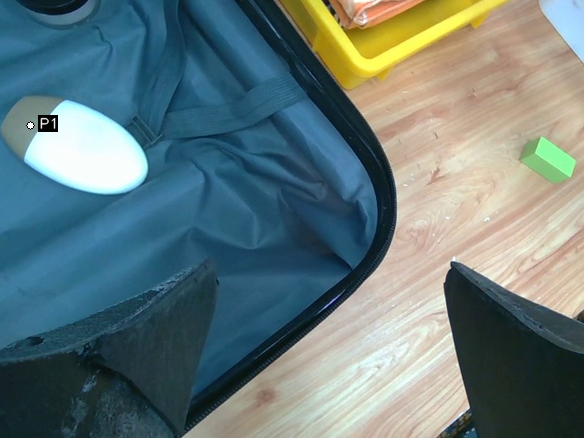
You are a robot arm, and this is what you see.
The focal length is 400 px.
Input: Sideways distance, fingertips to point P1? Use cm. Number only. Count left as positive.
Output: 22.2
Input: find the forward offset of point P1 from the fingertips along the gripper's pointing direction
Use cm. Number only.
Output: 15.4
